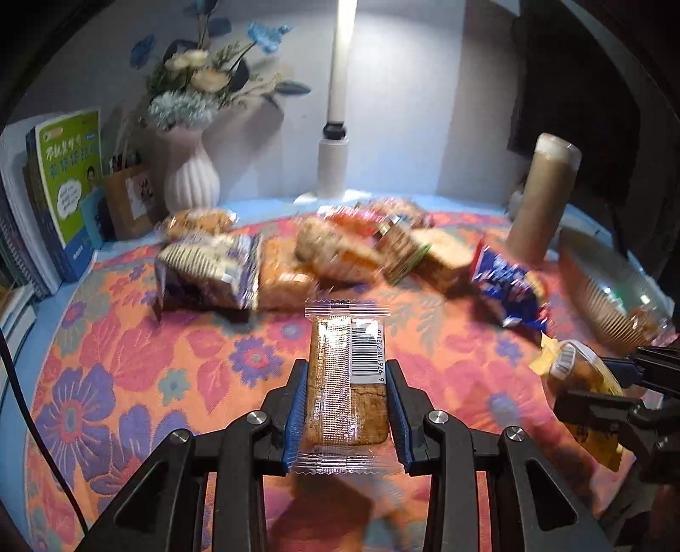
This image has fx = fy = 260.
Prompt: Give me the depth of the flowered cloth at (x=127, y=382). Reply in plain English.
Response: The depth is 0.146 m.

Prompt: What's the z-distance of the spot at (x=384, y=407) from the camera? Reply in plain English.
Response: Approximately 0.102 m.

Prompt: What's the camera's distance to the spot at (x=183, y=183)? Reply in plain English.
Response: That's 0.305 m.

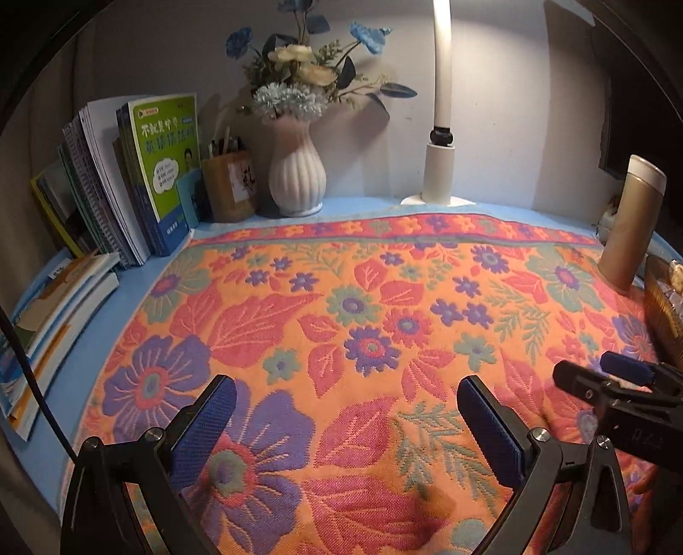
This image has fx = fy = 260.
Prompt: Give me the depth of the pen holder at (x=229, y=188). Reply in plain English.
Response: The depth is 0.382 m.

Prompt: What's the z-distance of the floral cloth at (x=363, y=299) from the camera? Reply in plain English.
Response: Approximately 0.235 m.

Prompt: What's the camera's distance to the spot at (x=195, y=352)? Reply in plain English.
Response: That's 0.189 m.

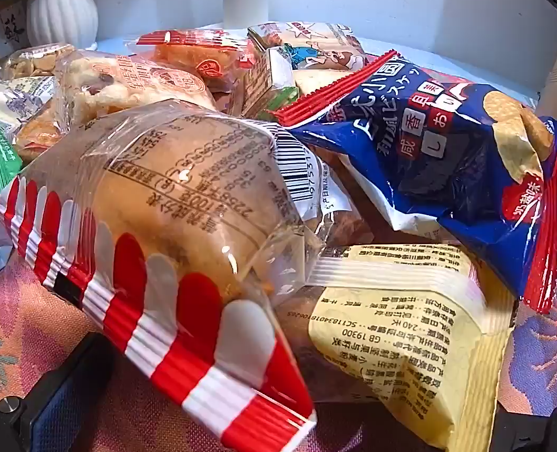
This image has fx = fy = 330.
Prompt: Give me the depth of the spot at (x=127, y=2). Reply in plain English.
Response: The depth is 0.322 m.

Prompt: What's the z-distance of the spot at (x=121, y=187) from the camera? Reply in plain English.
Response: Approximately 0.058 m.

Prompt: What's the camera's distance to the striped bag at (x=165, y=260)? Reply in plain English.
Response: That's 0.054 m.

